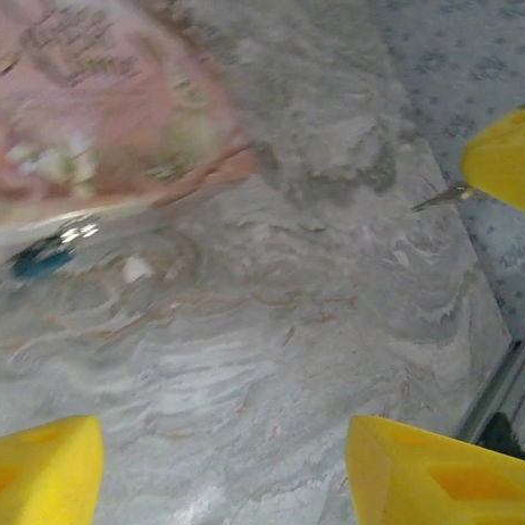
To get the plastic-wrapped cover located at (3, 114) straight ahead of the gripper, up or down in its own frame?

Move the gripper up.

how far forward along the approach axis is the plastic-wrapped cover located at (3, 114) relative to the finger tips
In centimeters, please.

That'd be 12.8 cm.

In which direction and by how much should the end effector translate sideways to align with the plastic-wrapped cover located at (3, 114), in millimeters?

Estimate: 93 mm left.

